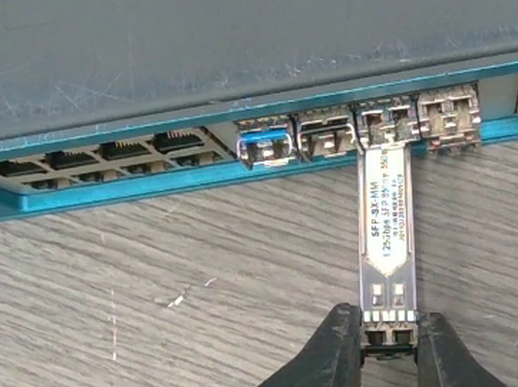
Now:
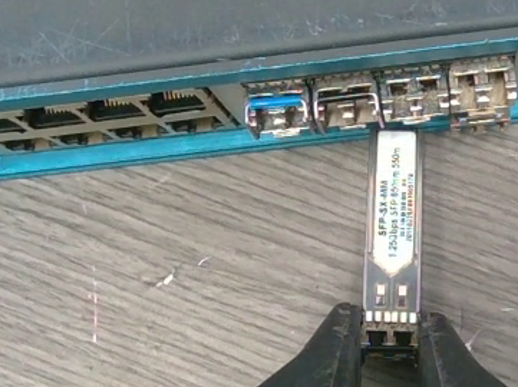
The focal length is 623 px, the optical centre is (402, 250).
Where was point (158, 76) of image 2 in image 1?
[159, 119]
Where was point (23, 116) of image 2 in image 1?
[45, 159]
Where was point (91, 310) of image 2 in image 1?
[110, 330]
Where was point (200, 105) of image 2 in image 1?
[199, 142]
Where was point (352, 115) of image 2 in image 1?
[333, 144]
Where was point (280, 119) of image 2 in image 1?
[269, 151]
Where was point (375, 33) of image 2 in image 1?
[346, 72]
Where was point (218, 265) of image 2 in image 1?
[223, 286]
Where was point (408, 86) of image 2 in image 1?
[382, 116]
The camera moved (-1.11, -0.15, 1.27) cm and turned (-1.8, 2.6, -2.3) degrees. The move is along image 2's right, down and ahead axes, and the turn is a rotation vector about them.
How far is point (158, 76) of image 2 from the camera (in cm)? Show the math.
Same point in image 1: (159, 119)
Lens distortion: small
Corrected for the turn = (159, 119) rotated by (1.8, -2.6, 2.3) degrees = (130, 85)
Shift in x = 130 - 158 = -28 px
Pixels from centre = 130 - 402 = -272 px
Depth = (focal length × move right - pixels from centre × move ahead) / shift = (623 × (-1.11) - (-272) × 1.27) / (-28) = (-691.53 - (-345.44)) / (-28) = -346.09 / (-28) = 12.4 cm
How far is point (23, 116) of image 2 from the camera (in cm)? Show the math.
Same point in image 1: (45, 159)
Lens distortion: small
Corrected for the turn = (45, 159) rotated by (1.8, -2.6, 2.3) degrees = (9, 121)
Shift in x = 9 - 23 = -14 px
Pixels from centre = 9 - 402 = -393 px
Depth = (focal length × move right - pixels from centre × move ahead) / shift = (623 × (-1.11) - (-393) × 1.27) / (-14) = (-691.53 - (-499.11)) / (-14) = -192.42 / (-14) = 13.7 cm
